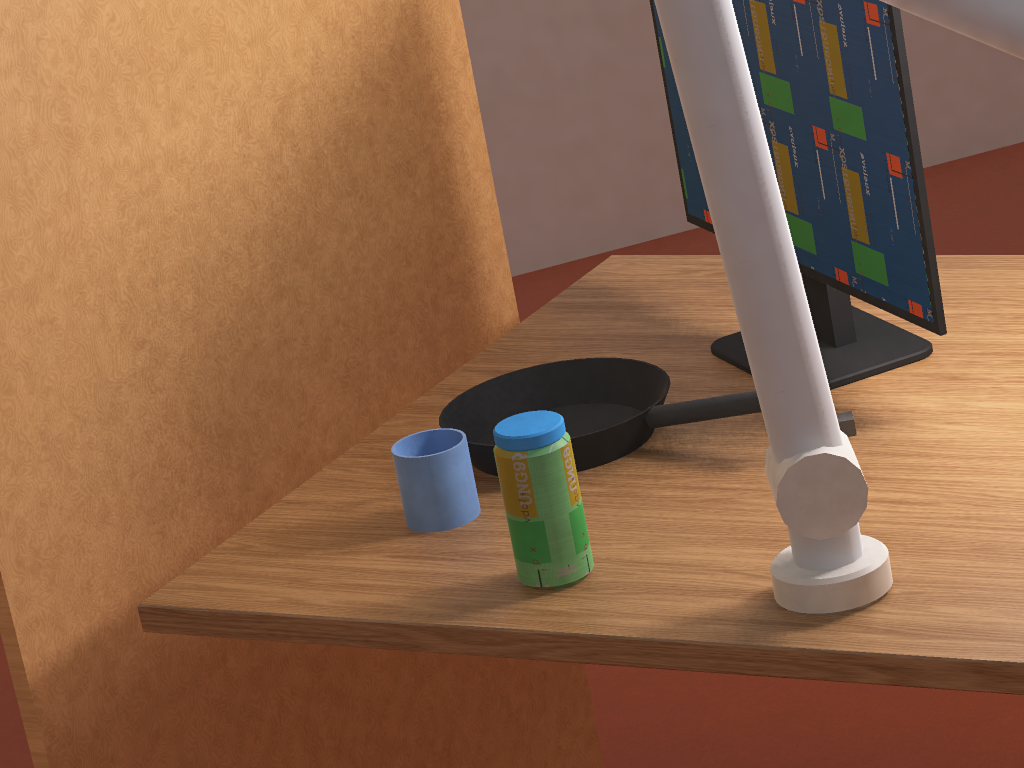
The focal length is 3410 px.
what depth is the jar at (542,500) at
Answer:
3.09m.
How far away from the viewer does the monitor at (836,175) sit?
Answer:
3.43m.
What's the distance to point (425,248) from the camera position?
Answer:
3.99m.
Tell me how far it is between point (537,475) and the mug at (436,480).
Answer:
0.23m.
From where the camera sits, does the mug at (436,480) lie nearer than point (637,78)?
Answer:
Yes.
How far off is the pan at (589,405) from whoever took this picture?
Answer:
3.56m.
